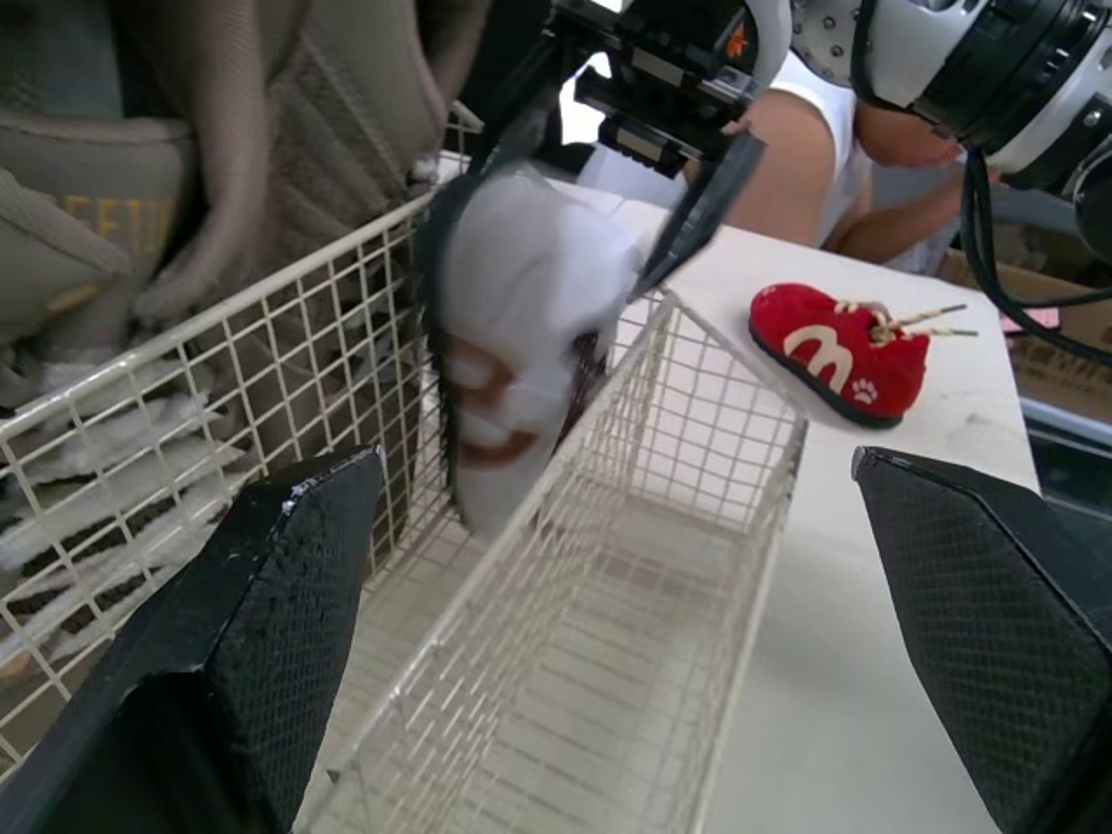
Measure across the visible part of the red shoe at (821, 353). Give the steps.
Physical span: about 11.8 cm
Endpoints: (758, 345), (925, 368)
Span in the image = sqrt((925 - 758)^2 + (368 - 345)^2) = 169 px
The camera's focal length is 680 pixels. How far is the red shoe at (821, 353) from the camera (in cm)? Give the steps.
Depth = focal length * physical span / span in the image = 680 * 11.8 / 169 = 47.5 cm
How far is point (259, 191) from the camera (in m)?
0.14
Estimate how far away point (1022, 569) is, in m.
0.07
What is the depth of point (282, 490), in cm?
7.5
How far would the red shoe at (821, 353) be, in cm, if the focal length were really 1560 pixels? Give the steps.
Depth = focal length * physical span / span in the image = 1560 * 11.8 / 169 = 108.9 cm
